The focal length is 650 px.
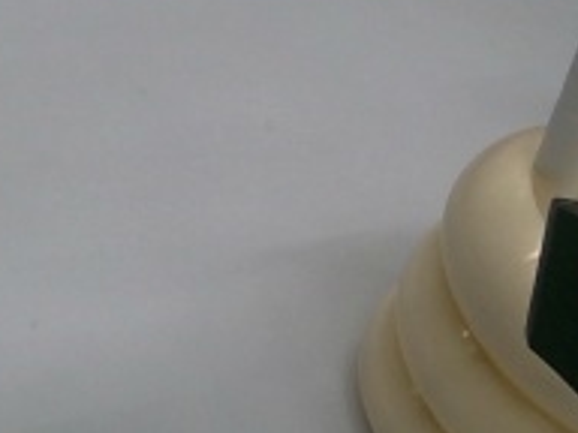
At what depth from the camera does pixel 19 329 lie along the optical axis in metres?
0.21

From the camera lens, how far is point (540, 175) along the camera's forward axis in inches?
6.93

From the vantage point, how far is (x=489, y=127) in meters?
0.36

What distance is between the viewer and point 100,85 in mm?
306

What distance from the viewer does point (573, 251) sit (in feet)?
0.33

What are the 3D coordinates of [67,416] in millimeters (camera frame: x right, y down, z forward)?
(-69, 62, 195)

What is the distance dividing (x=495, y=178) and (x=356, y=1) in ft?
0.93

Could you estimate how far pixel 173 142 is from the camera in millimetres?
293

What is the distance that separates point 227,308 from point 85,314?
2.03 inches

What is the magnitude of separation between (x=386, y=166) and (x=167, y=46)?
0.13 meters

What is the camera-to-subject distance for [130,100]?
30.4cm

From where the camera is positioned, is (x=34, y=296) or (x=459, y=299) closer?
(x=459, y=299)

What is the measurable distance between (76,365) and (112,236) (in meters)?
0.06

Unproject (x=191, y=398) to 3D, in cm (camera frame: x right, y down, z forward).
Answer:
(-3.2, 6.0, 21.2)

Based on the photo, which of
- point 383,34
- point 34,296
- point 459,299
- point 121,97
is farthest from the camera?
point 383,34

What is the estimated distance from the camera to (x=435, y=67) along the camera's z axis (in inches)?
15.52

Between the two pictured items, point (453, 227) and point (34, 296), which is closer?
point (453, 227)

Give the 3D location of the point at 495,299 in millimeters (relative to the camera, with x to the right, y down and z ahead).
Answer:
(48, 19, 160)

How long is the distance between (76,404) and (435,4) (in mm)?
357

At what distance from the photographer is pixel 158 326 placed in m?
0.23

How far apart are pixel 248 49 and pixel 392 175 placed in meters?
0.11

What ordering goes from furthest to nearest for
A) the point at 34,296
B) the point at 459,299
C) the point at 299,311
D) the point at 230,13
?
the point at 230,13 → the point at 299,311 → the point at 34,296 → the point at 459,299

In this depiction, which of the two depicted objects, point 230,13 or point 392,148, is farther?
point 230,13
